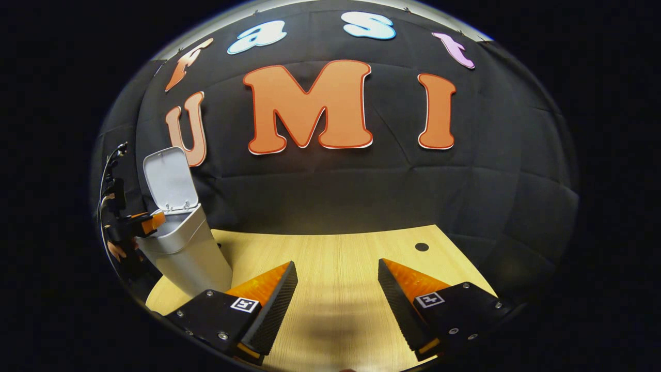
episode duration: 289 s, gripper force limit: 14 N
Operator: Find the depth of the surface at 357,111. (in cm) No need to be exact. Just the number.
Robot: 42
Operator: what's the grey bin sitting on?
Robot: The grey bin is on the wooden table.
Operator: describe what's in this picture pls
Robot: A fisheye view from a gripper shows two black and orange fingers over a light wooden table, with a grey bin whose lid is open at the left and large colourful letters on a black cloth behind.
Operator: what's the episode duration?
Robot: The episode duration is 289 s.
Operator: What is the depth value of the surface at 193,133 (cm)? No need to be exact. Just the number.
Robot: 42
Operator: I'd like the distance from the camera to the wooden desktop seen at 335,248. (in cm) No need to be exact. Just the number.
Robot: 59
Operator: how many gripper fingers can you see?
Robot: There are two gripper fingers in view.
